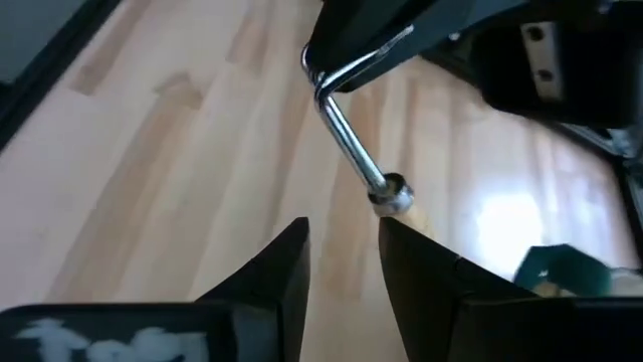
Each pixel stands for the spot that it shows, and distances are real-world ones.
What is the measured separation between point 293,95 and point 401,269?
0.27 metres

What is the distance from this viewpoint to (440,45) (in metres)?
0.43

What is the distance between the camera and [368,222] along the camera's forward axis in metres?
0.31

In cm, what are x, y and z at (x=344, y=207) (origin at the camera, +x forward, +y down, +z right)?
(30.1, 2.6, 2.2)

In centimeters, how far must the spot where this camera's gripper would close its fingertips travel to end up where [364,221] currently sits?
19.9

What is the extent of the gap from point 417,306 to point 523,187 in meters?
0.43

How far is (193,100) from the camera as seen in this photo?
0.911 feet

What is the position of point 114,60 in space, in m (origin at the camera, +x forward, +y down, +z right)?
(0.261, -0.095, -0.166)

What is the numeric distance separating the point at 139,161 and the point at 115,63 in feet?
0.28

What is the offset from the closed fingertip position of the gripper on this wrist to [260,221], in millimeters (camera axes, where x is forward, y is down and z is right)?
(155, 16, -59)

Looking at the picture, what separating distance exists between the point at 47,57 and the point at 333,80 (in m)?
0.26

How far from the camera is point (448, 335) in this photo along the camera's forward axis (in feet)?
0.21

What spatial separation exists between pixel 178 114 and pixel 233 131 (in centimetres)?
4.6

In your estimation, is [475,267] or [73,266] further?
[73,266]

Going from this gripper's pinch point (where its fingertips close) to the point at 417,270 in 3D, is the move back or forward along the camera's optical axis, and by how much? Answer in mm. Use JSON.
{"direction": "back", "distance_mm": 34}

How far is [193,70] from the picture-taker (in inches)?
11.35

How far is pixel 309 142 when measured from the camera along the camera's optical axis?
0.31 m

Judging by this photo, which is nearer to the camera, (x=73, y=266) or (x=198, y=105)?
(x=73, y=266)

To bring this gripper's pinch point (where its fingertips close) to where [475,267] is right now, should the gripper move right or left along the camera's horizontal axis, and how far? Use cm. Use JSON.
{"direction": "right", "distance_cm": 2.3}

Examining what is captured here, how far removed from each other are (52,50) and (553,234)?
55.4 centimetres

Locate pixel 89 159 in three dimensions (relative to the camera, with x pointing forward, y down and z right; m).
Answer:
(0.228, -0.014, -0.162)

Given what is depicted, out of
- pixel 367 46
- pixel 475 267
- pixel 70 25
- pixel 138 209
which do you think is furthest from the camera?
pixel 70 25

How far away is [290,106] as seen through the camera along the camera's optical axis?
1.044 ft

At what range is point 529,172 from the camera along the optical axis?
444 millimetres

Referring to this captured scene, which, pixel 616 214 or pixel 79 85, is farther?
pixel 616 214

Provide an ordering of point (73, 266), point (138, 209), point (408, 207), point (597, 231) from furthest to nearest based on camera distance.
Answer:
1. point (597, 231)
2. point (138, 209)
3. point (73, 266)
4. point (408, 207)

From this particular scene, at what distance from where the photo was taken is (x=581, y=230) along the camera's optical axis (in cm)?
44.4
